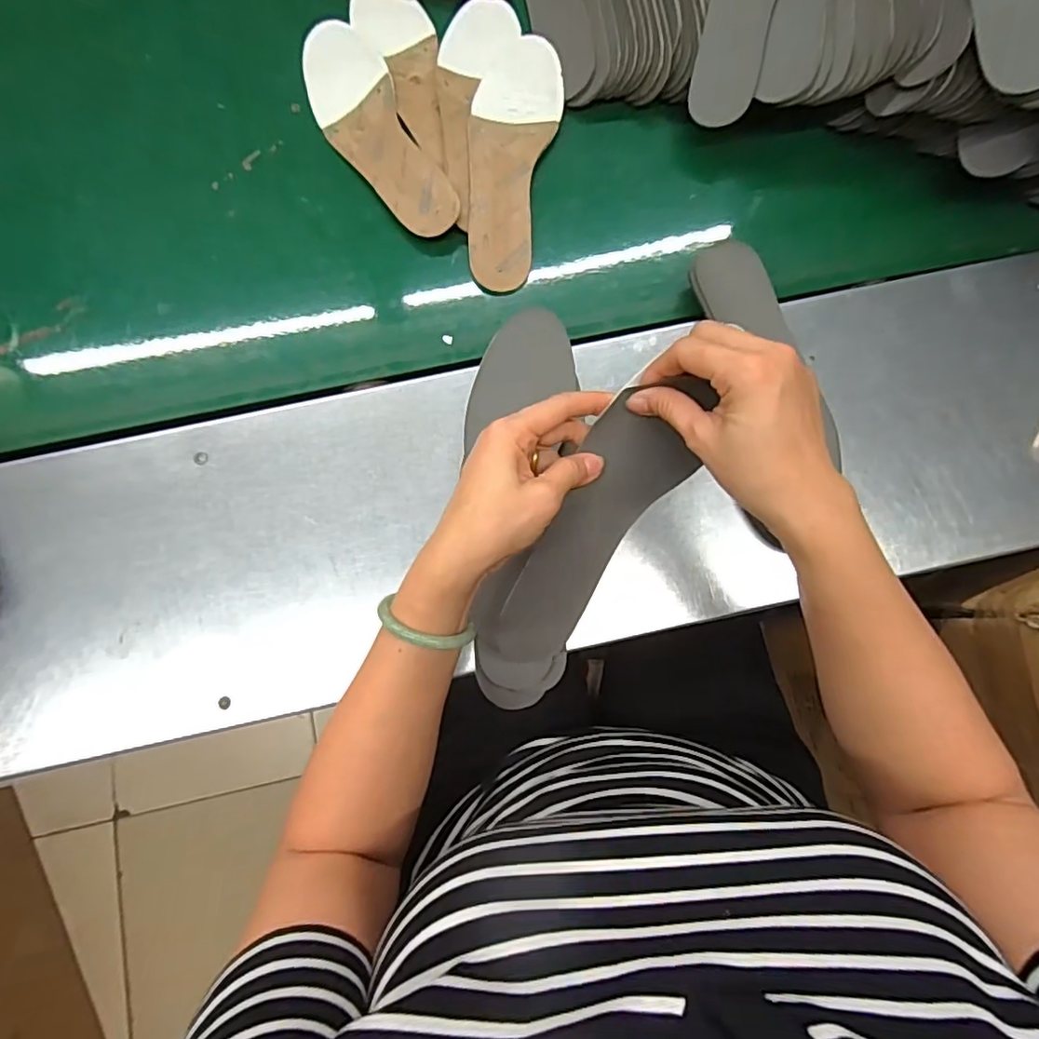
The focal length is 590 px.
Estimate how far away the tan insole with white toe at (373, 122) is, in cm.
55.0
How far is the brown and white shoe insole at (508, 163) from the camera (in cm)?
54.4
